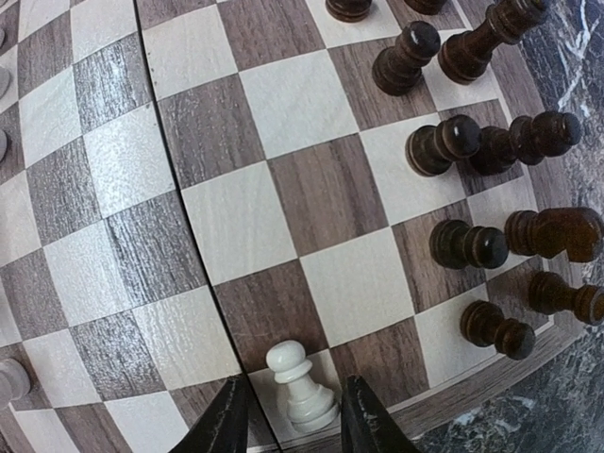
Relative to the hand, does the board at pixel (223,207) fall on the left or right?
Left
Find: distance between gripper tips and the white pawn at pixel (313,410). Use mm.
10mm
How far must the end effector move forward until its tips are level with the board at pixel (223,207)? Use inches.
1in
